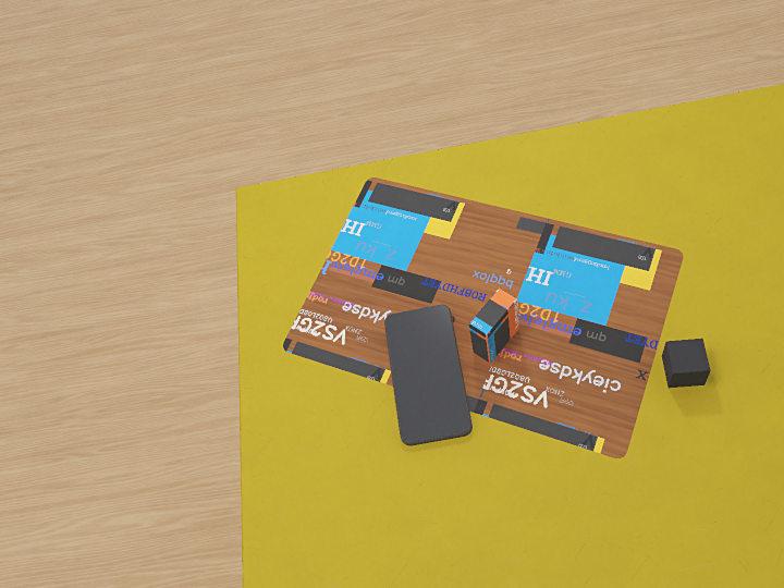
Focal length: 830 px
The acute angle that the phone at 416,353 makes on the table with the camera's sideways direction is 83 deg.
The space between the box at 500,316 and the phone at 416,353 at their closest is 1.5 centimeters.
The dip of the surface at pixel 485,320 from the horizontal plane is 0 deg.
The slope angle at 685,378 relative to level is 89 deg.
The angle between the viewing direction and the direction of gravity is 32 deg.
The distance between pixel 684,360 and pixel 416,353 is 26.3 centimeters.
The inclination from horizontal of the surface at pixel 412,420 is 0 deg.
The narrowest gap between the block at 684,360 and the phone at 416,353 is 19.4 centimeters.
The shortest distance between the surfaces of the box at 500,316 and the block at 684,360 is 14.4 centimeters.
